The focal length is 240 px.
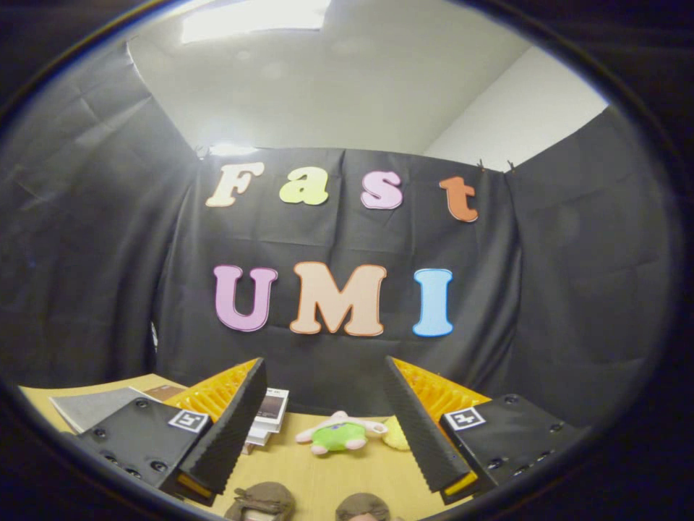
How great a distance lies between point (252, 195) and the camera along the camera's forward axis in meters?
1.122

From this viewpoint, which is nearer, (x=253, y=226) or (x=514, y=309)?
(x=514, y=309)

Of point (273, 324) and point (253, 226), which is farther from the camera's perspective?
point (253, 226)

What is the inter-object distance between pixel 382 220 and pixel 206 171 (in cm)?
111.0

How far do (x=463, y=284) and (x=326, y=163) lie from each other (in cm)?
96.0

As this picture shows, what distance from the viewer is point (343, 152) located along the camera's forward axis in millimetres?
1202

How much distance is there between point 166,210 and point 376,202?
3.581ft

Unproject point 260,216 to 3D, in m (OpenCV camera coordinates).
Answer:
(-0.414, -0.247, 1.078)

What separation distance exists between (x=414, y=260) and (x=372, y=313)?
0.311 m

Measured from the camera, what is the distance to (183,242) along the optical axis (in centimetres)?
101.5

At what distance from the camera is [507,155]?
101.3cm

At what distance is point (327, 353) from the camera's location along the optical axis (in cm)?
87.4

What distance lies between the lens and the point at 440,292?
92.3 centimetres

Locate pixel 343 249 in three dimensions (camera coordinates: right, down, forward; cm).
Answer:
(-1.7, -5.5, 101.4)

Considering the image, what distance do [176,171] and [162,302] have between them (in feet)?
2.758

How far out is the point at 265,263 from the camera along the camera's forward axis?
1.001 meters

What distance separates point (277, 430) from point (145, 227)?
1116 millimetres

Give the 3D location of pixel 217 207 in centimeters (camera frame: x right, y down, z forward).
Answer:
(-68.3, -33.3, 110.0)

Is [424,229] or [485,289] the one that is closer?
[485,289]

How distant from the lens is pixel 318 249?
39.88 inches

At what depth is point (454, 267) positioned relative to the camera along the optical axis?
96.0 cm
